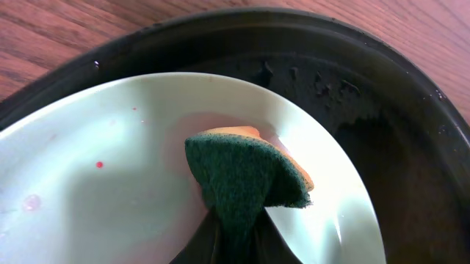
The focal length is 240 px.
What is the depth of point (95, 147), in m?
0.10
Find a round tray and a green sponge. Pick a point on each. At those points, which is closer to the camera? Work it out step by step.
Round tray: at (294, 51), depth: about 13.9 cm
Green sponge: at (250, 178), depth: about 8.0 cm
Depths: 8.0 < 13.9
Answer: green sponge
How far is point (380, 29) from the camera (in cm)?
19.1
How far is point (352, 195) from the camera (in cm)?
12.7
